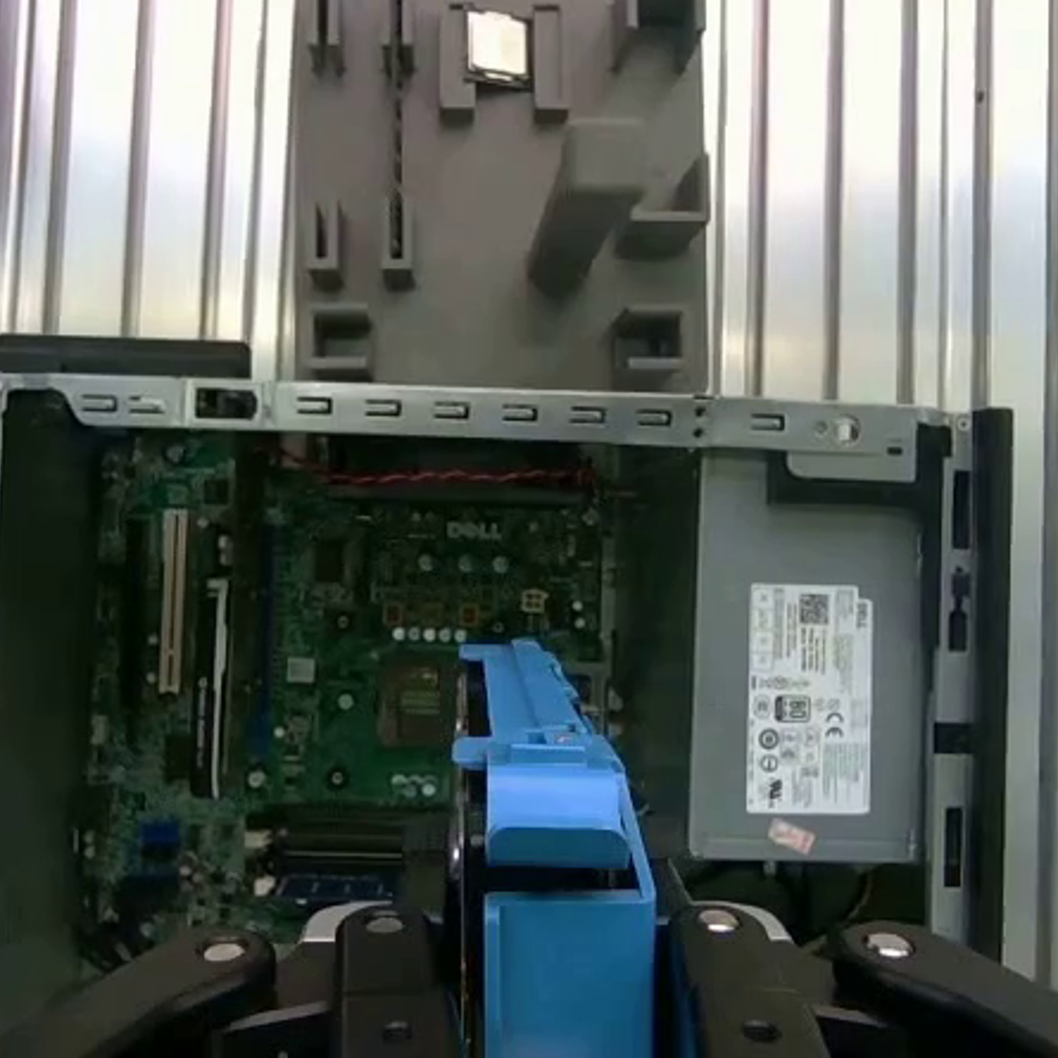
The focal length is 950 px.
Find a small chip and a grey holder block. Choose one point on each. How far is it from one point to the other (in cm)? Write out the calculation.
Small chip: at (502, 41), depth ≈ 47.0 cm
Grey holder block: at (490, 181), depth ≈ 47.5 cm
Difference across the image ≈ 6.9 cm
Depth difference = 47.5 - 47.0 = 0.5 cm
Straight-line distance = √(difference across the image² + depth difference²) = √(6.9² + 0.5²) = 6.9 cm
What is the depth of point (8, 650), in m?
0.321
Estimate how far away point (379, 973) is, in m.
0.102
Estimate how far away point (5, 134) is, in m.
0.478
